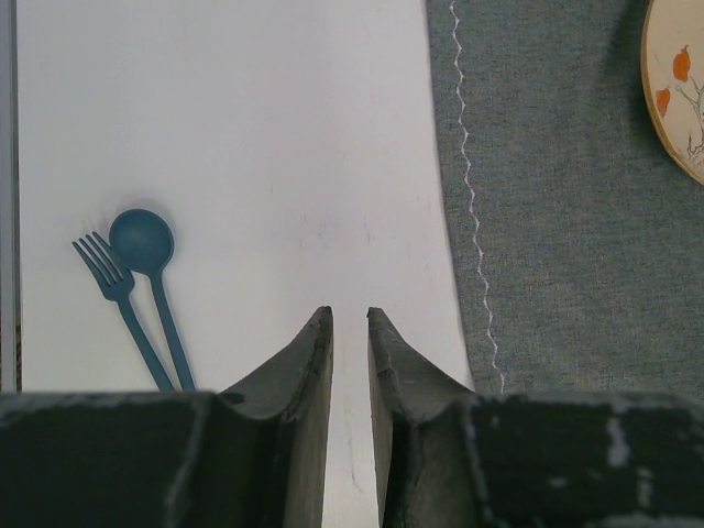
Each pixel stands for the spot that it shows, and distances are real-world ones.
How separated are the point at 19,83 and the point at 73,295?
16.6 cm

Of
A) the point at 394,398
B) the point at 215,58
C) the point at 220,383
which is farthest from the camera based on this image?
the point at 215,58

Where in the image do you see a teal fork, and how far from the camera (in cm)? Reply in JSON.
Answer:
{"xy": [110, 275], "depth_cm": 29.7}

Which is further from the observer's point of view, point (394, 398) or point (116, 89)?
point (116, 89)

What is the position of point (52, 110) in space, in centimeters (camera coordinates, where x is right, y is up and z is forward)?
(-22.5, 11.5, 31.5)

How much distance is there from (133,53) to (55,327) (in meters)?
0.210

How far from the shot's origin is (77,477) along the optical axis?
0.030 metres

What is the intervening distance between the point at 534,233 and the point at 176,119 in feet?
0.912

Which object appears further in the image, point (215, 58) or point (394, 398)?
point (215, 58)

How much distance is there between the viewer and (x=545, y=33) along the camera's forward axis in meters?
0.331

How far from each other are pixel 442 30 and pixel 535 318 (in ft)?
0.754

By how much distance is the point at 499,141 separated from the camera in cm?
32.1

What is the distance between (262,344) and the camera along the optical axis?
302mm

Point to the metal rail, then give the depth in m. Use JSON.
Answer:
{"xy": [9, 198], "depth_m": 0.318}

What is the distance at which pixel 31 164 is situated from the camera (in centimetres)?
31.0

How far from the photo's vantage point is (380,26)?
328 mm

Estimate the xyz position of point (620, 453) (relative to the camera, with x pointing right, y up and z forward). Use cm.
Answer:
(1.9, -1.4, 3.1)

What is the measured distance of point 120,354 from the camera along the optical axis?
11.75 inches

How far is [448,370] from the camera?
30.3cm
